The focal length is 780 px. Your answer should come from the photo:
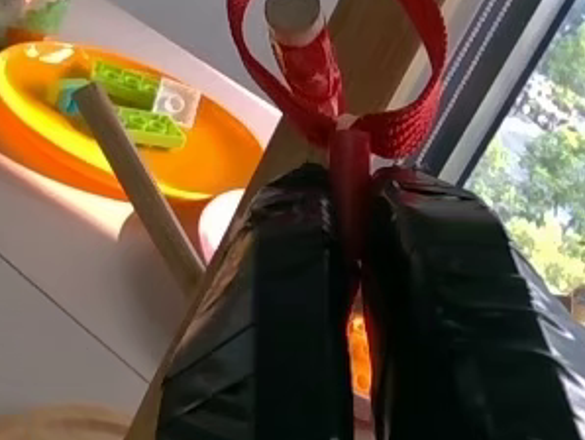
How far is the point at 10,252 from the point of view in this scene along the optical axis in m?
0.36

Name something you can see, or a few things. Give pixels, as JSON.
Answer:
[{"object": "red keychain", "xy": [334, 12]}]

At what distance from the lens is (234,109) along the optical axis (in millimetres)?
675

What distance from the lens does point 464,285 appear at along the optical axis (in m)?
0.07

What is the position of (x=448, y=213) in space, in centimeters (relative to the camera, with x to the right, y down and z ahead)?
(1.5, -0.1, 7.6)

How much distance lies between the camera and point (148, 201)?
7.94 inches

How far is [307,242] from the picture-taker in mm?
74

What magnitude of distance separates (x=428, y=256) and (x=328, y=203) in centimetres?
1.7

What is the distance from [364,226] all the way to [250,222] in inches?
0.57

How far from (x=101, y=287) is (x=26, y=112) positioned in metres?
0.14

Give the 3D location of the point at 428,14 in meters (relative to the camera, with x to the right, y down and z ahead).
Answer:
(0.018, -0.027, 0.101)

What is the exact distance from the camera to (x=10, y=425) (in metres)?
0.26

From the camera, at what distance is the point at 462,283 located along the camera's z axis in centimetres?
6.8

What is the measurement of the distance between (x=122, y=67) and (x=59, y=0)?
2.65 inches

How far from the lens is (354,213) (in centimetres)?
8.9
